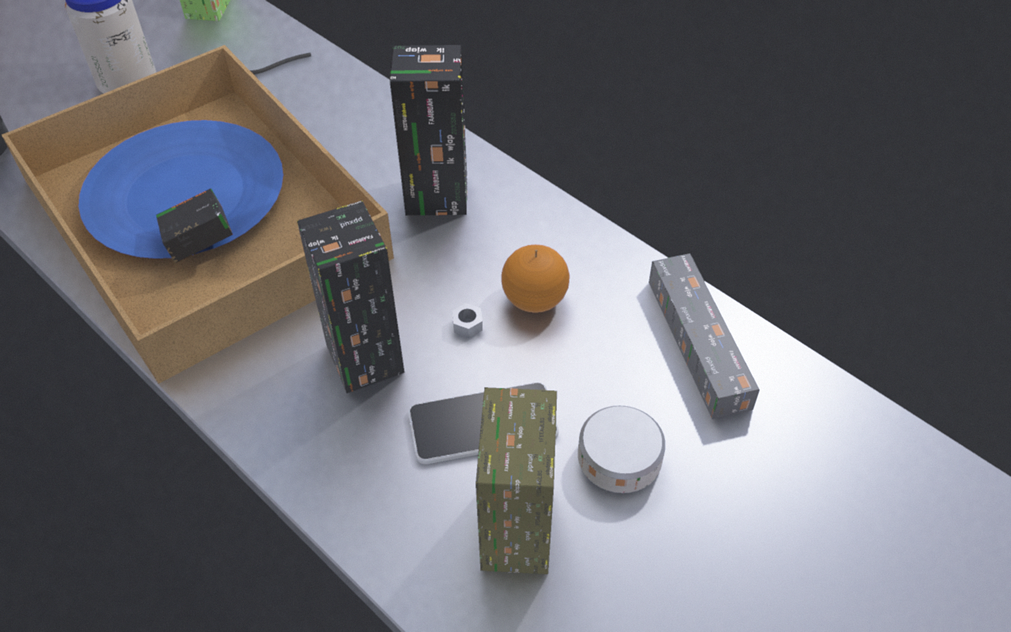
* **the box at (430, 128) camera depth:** 1105 millimetres
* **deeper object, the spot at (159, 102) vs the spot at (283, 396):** the spot at (159, 102)
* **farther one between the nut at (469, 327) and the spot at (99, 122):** the spot at (99, 122)
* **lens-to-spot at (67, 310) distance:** 2344 millimetres
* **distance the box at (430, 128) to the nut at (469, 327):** 230 millimetres
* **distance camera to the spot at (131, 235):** 1173 millimetres
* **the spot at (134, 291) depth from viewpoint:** 1131 millimetres
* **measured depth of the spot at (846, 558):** 921 millimetres
